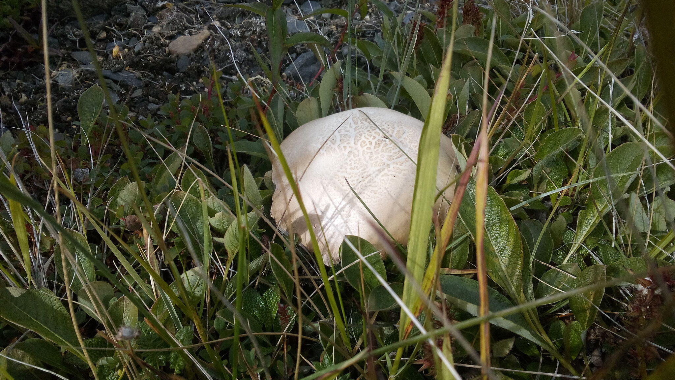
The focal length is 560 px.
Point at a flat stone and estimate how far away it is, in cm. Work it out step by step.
Pixel: (123, 78)
Opposite edges: (102, 72), (142, 82)
Apparent size = √((142 - 102)² + (82 - 72)²) = 41 px
Actual size ≈ 3.7 cm
Distance = focal length × actual size / apparent size = 560 × 3.7 / 41 = 50.5 cm
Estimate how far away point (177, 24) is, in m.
0.545
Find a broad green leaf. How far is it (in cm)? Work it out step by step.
Pixel: (497, 240)
Opposite edges: (472, 180), (521, 300)
Apparent size = √((521 - 472)² + (300 - 180)²) = 130 px
Actual size ≈ 6.9 cm
Distance = focal length × actual size / apparent size = 560 × 6.9 / 130 = 29.7 cm
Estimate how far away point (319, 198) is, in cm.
34.0
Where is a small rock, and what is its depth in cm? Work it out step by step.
Pixel: (188, 43)
Opposite edges: (169, 51), (210, 34)
Apparent size = √((210 - 169)² + (51 - 34)²) = 44 px
Actual size ≈ 4.2 cm
Distance = focal length × actual size / apparent size = 560 × 4.2 / 44 = 53.5 cm
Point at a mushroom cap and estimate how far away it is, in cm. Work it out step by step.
Pixel: (360, 168)
Opposite edges: (273, 205), (452, 146)
Apparent size = √((452 - 273)² + (205 - 146)²) = 188 px
Actual size ≈ 11.6 cm
Distance = focal length × actual size / apparent size = 560 × 11.6 / 188 = 34.6 cm
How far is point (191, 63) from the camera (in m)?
0.508
